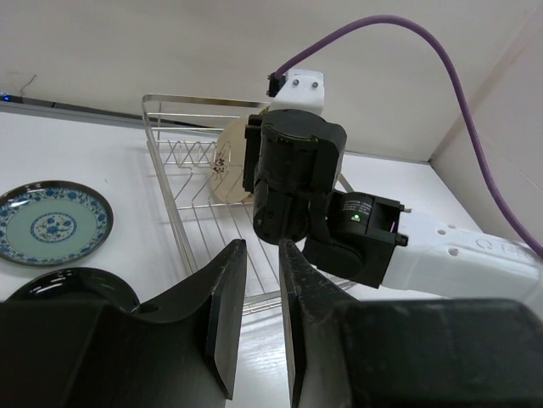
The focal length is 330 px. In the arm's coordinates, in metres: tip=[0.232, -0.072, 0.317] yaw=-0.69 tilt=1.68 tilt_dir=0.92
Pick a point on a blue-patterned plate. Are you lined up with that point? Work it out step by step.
Blue-patterned plate: pixel (53, 221)
Going straight down, the gripper lands: below the image
Gap right in the image ≈ -0.214 m
Gap up in the image ≈ 0.221 m
Image right, in the arm's axes = (cos(yaw), sin(yaw)) = (cos(-0.69), sin(-0.69)) = (0.771, -0.637)
Image up, in the arm's axes = (-sin(yaw), cos(yaw)) = (0.637, 0.771)
Move = gap right × image right + gap up × image up = -0.214 × (0.771, -0.637) + 0.221 × (0.637, 0.771) = (-0.024, 0.307) m
Target = tip + move = (0.232, -0.072) + (-0.024, 0.307) = (0.208, 0.235) m
Distance to move = √((-0.024)² + 0.307²) = 0.308 m
Lined up (within 0.02 m)? 0.308 ≥ 0.02, so no
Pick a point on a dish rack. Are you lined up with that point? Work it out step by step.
Dish rack: pixel (206, 223)
Going straight down, the gripper lands: below the image
Gap right in the image ≈ -0.006 m
Gap up in the image ≈ 0.285 m
Image right, in the arm's axes = (cos(yaw), sin(yaw)) = (cos(-0.69), sin(-0.69)) = (0.771, -0.637)
Image up, in the arm's axes = (-sin(yaw), cos(yaw)) = (0.637, 0.771)
Move = gap right × image right + gap up × image up = -0.006 × (0.771, -0.637) + 0.285 × (0.637, 0.771) = (0.177, 0.224) m
Target = tip + move = (0.232, -0.072) + (0.177, 0.224) = (0.409, 0.152) m
Distance to move = √(0.177² + 0.224²) = 0.285 m
Lined up (within 0.02 m)? 0.285 ≥ 0.02, so no
